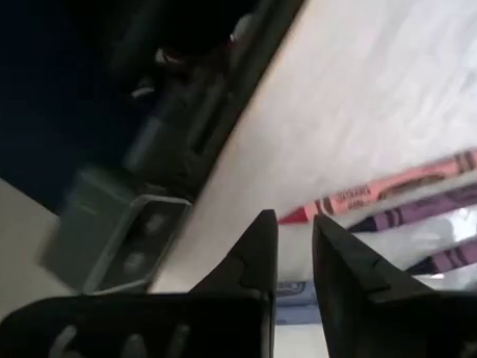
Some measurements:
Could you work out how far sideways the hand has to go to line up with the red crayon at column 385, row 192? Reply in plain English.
The TCP must translate sideways to align with the red crayon at column 385, row 192, by 0.052 meters to the right.
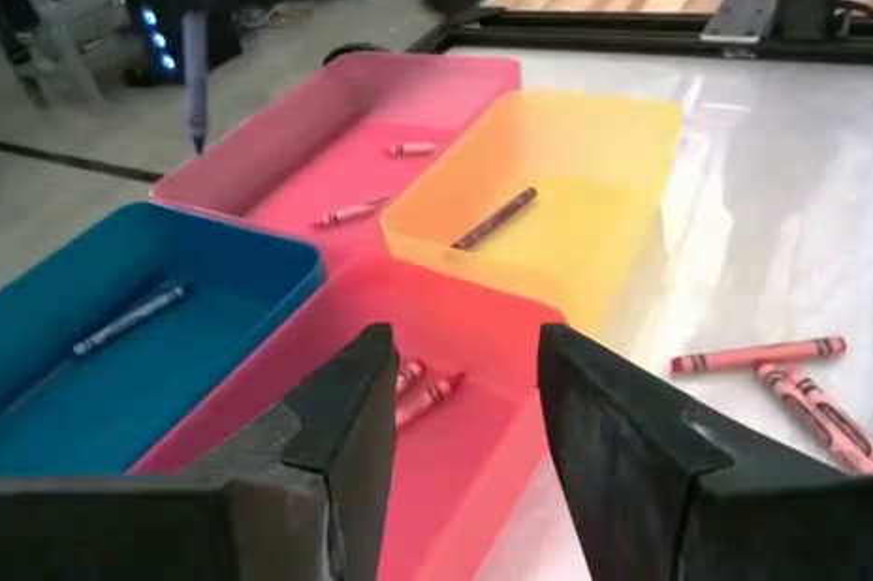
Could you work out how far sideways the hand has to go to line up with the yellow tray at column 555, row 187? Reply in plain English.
The TCP must translate sideways to align with the yellow tray at column 555, row 187, by 0.100 meters to the right.
